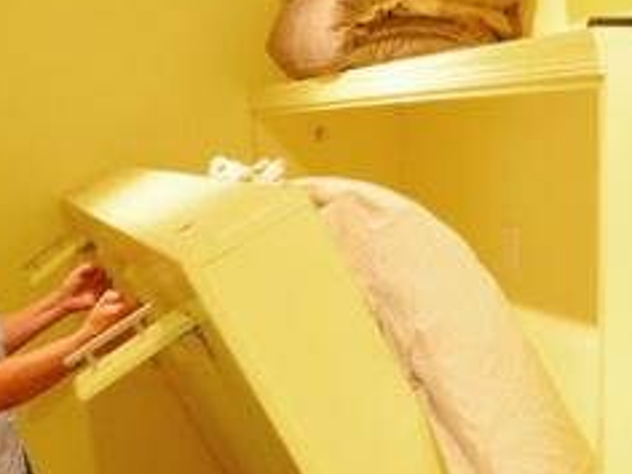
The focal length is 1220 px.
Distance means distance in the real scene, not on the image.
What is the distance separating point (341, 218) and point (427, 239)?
0.13 meters

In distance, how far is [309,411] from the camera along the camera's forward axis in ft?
5.51

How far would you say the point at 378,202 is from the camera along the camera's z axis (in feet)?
5.88

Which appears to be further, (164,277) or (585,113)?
(585,113)

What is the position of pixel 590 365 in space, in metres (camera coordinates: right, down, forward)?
(0.51, 0.24, 2.23)

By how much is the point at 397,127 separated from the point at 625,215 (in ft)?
6.03

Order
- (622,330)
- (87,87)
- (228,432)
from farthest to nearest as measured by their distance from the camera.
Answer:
1. (87,87)
2. (228,432)
3. (622,330)

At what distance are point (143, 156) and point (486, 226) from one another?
1.05 metres

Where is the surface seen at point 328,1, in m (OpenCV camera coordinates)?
(0.03, -0.48, 2.56)

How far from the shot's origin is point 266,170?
6.64 feet

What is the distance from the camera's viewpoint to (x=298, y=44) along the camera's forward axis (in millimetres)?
2755

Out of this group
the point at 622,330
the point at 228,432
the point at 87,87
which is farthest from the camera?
the point at 87,87

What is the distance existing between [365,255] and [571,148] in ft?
2.56

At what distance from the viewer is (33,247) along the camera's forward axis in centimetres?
329

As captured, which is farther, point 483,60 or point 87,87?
point 87,87

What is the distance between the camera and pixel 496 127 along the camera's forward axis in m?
2.74

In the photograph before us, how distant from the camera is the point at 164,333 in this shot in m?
1.77

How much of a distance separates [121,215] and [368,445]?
69cm

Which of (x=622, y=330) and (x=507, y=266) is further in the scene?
(x=507, y=266)

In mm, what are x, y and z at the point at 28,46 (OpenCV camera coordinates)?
(-749, -492, 3276)

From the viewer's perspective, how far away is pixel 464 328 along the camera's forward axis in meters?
1.75

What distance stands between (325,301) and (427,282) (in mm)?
166

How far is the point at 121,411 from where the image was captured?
133 inches
